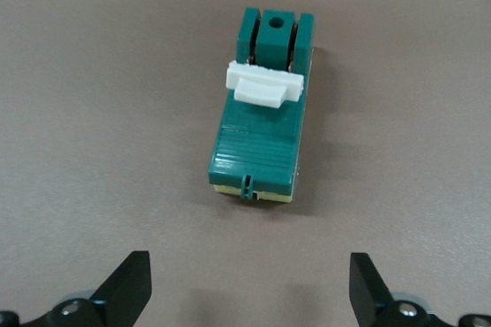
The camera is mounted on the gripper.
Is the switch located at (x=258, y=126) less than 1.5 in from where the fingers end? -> No
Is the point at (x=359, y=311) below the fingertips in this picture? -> Yes
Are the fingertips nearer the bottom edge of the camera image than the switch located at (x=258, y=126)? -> Yes
